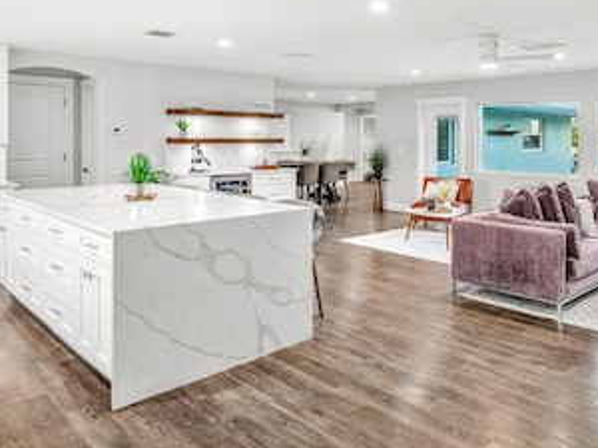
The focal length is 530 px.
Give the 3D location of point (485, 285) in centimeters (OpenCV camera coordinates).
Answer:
(164, 53, 449)

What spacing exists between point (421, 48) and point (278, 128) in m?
4.10

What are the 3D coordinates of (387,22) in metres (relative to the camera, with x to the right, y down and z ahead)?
(0.74, -1.69, 4.18)

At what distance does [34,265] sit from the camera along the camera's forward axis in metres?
4.32

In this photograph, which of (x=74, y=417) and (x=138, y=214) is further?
(x=138, y=214)

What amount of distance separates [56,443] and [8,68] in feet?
16.4

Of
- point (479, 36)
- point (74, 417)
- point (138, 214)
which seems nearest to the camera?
point (74, 417)

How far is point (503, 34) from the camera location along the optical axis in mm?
4418

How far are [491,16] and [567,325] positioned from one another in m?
2.45

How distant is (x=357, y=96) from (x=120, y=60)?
6.06 m

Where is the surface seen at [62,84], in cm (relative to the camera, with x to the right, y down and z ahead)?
(-296, -189, 754)

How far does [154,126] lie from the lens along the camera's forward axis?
7848mm

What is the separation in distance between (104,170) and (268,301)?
15.5 ft

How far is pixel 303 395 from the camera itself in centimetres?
308

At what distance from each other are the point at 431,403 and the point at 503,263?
1.81 m

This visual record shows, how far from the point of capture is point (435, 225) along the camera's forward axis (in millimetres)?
8040

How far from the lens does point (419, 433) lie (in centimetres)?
261

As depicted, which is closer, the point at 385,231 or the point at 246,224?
the point at 246,224

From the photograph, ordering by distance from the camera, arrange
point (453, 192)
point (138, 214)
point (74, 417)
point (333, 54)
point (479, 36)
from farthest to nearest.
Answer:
point (453, 192) → point (333, 54) → point (479, 36) → point (138, 214) → point (74, 417)

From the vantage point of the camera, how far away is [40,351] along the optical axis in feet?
13.1

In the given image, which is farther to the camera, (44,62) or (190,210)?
(44,62)

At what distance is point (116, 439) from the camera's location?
2854mm

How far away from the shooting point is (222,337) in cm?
344
